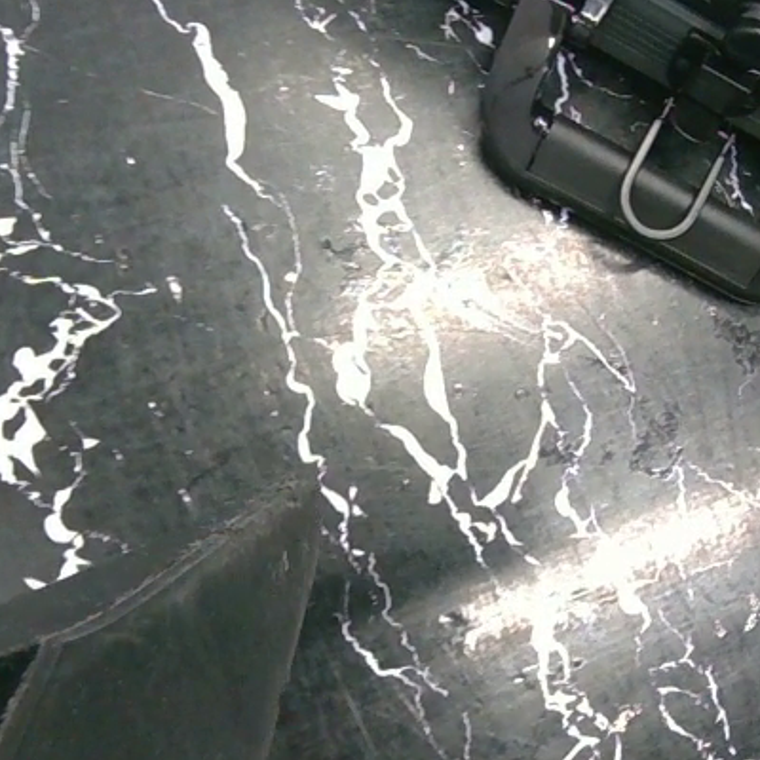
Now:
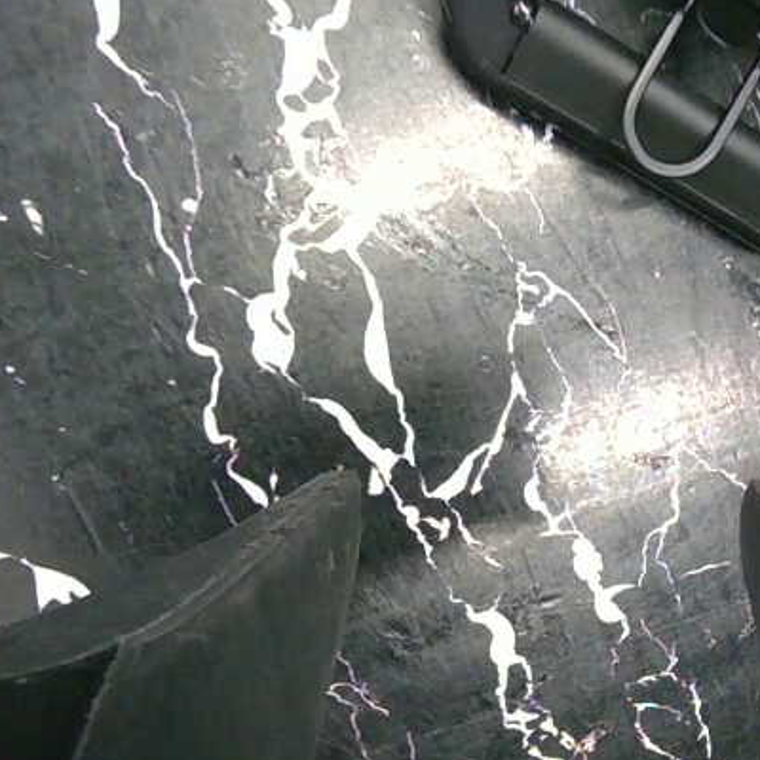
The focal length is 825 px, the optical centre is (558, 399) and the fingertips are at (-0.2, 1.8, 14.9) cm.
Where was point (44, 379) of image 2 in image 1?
[177, 412]
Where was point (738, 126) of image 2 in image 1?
[709, 200]
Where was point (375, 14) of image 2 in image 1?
[430, 133]
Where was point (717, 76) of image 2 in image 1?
[693, 168]
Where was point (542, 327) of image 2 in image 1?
[565, 365]
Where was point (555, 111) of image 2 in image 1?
[568, 196]
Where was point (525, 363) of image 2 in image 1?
[552, 394]
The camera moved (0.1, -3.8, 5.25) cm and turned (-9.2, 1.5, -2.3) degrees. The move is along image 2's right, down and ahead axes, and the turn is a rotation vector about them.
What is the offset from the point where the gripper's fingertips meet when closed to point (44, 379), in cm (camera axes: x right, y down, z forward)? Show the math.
Same point in image 1: (177, 412)
Lens distortion: small
Without the rotation = (177, 412) rotated by (9.2, -1.5, 2.3) degrees = (148, 262)
Parallax in y = 262 - 379 = -117 px
Pixels from centre = 262 - 399 = -137 px
Depth = (focal length * move down - pixels from centre * move ahead) / parallax = (825 * (-3.8) - (-137) * 5.25) / (-117) = (-3135 - (-719.25)) / (-117) = -2415.75 / (-117) = 20.6 cm
Right of the camera: about -13.0 cm
Down from the camera: about -0.5 cm
Offset = (right, down, depth) - fingertips = (-13.0, -0.5, 20.6) - (-0.2, 1.8, 14.9) = (-12.8, -2.3, 5.7) cm
Would the fingertips close on that exact spot? no
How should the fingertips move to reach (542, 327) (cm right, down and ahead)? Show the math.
Same point in image 1: (565, 365)
Lens distortion: small
Without the rotation = (565, 365) rotated by (9.2, -1.5, 2.3) degrees = (547, 230)
Parallax in y = 230 - 327 = -97 px
Pixels from centre = 230 - 399 = -169 px
Depth = (focal length * move down - pixels from centre * move ahead) / parallax = (825 * (-3.8) - (-169) * 5.25) / (-97) = (-3135 - (-887.25)) / (-97) = -2247.75 / (-97) = 23.2 cm
Right of the camera = (x - centre x) * depth / focal length = (542 - 558) * 23.2 / 825 = -0.4 cm
Down from the camera = (y - centre y) * depth / focal length = (327 - 399) * 23.2 / 825 = -2.0 cm
Offset = (right, down, depth) - fingertips = (-0.4, -2.0, 23.2) - (-0.2, 1.8, 14.9) = (-0.2, -3.8, 8.3) cm
Would the fingertips close on that exact spot? no
